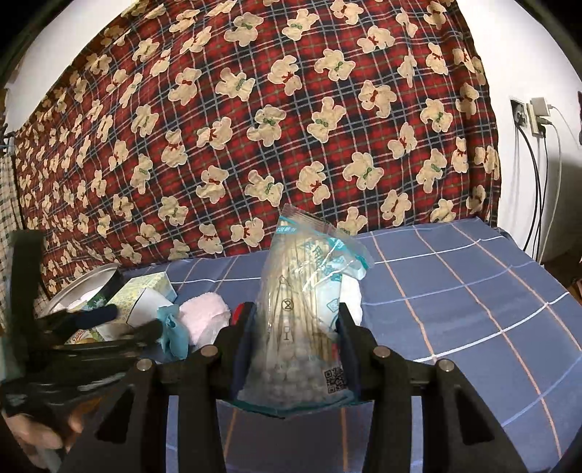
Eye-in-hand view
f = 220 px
Input: depth from camera for the surface at [442, 248]
A) 31.8 cm
B) 18.4 cm
C) 54.7 cm
D) 10.7 cm
Output: A
Input: How far off is the blue checked sheet at [473, 291] from whoever took this picture?
A) 57.4 cm
B) 94.8 cm
C) 21.0 cm
D) 34.7 cm
Output: C
Input: Which of the two, the surface at [220, 257] or the bear-print blanket at [291, 109], is further from the camera?
A) the surface at [220, 257]
B) the bear-print blanket at [291, 109]
Output: A
Input: From this vantage point, how far off is the surface at [393, 73]?
A) 27.6 cm
B) 18.7 cm
Output: A
Input: What distance separates the surface at [172, 249] from the camera?
A) 46.8 cm
B) 23.6 cm
Output: A
